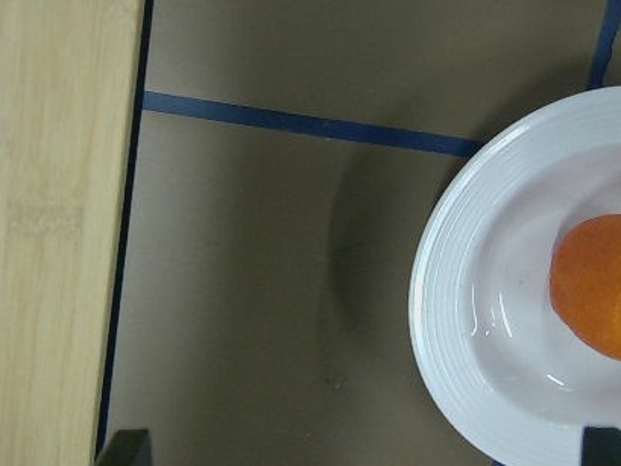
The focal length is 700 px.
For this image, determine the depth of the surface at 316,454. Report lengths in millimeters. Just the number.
425

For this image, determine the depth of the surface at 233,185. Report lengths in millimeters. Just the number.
376

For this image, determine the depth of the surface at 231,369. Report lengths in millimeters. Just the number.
406

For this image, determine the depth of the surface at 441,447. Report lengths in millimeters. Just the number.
430

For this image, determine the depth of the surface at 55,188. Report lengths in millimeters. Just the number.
361

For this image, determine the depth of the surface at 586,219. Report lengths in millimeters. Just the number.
386

